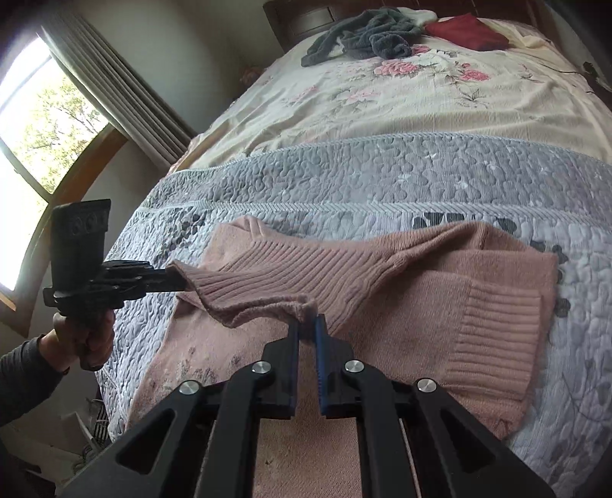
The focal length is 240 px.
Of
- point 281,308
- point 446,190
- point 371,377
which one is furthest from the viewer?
point 446,190

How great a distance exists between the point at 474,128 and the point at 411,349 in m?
0.358

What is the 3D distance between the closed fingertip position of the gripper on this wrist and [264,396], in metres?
0.063

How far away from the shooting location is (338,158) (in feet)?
1.326

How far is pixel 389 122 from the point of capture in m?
0.352

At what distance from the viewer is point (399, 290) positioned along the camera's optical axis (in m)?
0.204

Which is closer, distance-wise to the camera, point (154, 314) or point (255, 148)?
point (154, 314)

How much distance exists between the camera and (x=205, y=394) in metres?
0.067

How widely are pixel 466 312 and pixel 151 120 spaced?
5.273 feet

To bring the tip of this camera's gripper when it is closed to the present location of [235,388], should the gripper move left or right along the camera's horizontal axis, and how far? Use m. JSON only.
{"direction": "left", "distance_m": 0.025}

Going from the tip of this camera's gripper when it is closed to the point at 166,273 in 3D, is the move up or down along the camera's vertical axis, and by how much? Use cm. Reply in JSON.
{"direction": "up", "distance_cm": 2.5}

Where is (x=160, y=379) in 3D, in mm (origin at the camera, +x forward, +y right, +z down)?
(277, -225, 181)

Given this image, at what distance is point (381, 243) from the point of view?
9.19 inches

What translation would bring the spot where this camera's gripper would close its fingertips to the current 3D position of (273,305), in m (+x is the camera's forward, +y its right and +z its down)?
(0.038, -0.025, -0.004)

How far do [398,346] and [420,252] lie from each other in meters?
0.090

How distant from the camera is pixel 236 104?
3.142 ft

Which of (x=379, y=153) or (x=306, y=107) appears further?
(x=306, y=107)

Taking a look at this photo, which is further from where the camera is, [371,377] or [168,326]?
[168,326]

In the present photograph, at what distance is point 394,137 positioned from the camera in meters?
0.344

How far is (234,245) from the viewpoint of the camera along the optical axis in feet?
1.207

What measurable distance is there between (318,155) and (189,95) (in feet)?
4.793

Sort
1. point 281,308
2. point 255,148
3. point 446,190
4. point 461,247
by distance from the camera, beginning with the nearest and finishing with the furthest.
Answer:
point 281,308 < point 461,247 < point 446,190 < point 255,148

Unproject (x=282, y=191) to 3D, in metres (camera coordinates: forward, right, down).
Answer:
(0.428, -0.045, -0.130)

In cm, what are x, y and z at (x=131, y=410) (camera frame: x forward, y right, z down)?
(25.6, -30.2, 25.7)

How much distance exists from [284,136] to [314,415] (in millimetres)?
572

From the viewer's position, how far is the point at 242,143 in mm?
590
